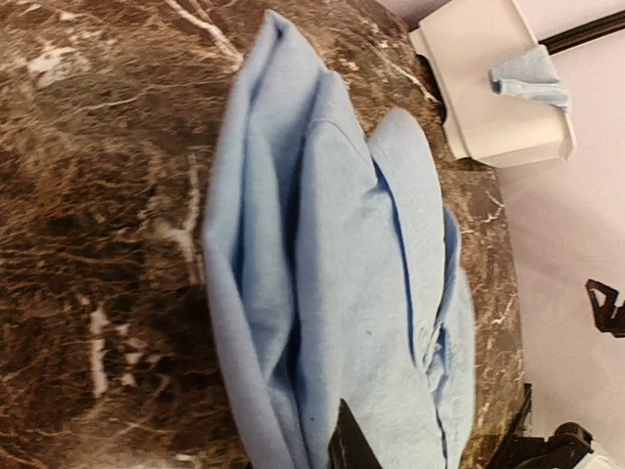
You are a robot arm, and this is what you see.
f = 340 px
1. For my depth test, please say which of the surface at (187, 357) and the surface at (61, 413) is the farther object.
the surface at (187, 357)
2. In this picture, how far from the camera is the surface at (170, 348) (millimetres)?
~143 millimetres
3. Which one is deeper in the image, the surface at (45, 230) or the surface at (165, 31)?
the surface at (165, 31)
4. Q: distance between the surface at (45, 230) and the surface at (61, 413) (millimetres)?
~79 millimetres
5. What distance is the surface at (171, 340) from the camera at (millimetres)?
~144 millimetres
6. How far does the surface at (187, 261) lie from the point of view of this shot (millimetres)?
~158 millimetres
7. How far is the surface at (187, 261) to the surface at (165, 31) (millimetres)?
~141 millimetres
